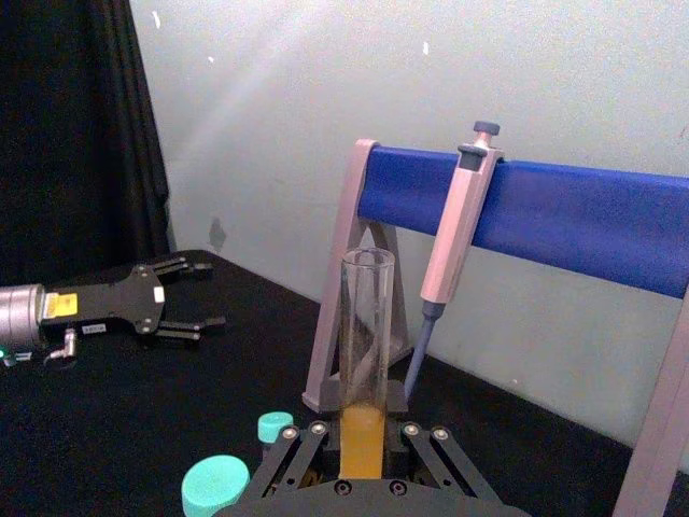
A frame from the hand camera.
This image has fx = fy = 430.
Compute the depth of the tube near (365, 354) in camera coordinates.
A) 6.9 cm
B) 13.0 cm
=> B) 13.0 cm
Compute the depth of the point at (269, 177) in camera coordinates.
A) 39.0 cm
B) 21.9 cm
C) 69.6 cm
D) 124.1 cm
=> C) 69.6 cm
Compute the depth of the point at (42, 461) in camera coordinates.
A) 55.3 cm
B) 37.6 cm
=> B) 37.6 cm
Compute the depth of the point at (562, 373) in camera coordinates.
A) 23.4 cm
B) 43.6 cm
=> B) 43.6 cm
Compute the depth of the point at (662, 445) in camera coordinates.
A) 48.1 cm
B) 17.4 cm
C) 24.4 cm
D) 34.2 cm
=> C) 24.4 cm
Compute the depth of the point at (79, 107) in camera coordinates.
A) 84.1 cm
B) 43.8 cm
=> A) 84.1 cm
